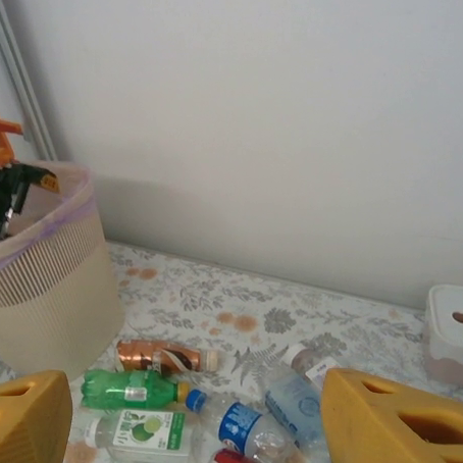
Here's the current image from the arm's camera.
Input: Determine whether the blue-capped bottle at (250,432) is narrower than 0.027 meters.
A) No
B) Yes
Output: A
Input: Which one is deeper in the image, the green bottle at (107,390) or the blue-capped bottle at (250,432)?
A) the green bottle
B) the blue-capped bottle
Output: A
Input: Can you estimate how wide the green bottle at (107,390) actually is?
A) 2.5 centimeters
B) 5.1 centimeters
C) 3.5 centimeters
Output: B
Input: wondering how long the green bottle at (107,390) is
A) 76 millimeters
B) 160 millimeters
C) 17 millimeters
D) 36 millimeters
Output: B
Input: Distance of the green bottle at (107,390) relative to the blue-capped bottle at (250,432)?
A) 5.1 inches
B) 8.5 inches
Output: B
